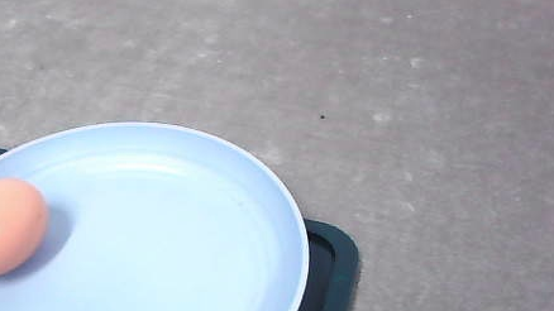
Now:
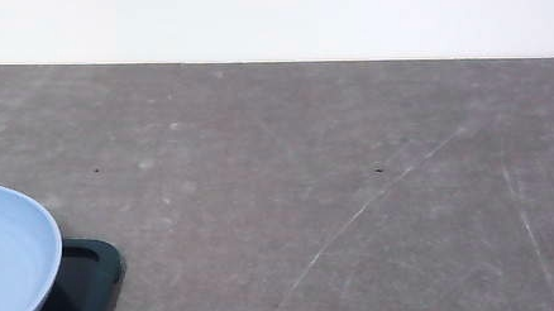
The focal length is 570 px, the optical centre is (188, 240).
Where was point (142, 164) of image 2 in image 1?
[377, 117]
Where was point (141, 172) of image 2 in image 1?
[376, 128]
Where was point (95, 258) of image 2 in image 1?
[330, 252]
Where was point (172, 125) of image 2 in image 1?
[413, 62]
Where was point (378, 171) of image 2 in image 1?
out of view
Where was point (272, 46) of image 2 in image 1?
out of view
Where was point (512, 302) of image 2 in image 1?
out of view
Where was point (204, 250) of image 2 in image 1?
[457, 261]
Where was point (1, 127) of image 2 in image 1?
[213, 36]
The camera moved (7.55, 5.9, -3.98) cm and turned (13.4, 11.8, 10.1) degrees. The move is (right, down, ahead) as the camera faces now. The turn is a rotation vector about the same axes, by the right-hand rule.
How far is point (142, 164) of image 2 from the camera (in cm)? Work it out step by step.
Same point in image 1: (377, 117)
Lens distortion: small
With the camera's turn undone = (377, 117) rotated by (-13.4, -11.8, -10.1) degrees = (239, 235)
Parallax in x = 239 - 142 = 97 px
Pixels from centre = 239 - 188 = 51 px
Depth = (focal length * move right - pixels from centre * move ahead) / parallax = (570 * 7.55 - 51 * (-3.98)) / 97 = (4303.5 - (-202.98)) / 97 = 4506.48 / 97 = 46.5 cm
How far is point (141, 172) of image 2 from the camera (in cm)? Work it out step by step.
Same point in image 1: (376, 128)
Lens distortion: small
With the camera's turn undone = (376, 128) rotated by (-13.4, -11.8, -10.1) degrees = (240, 245)
Parallax in x = 240 - 141 = 99 px
Pixels from centre = 240 - 188 = 52 px
Depth = (focal length * move right - pixels from centre * move ahead) / parallax = (570 * 7.55 - 52 * (-3.98)) / 99 = (4303.5 - (-206.96)) / 99 = 4510.46 / 99 = 45.6 cm
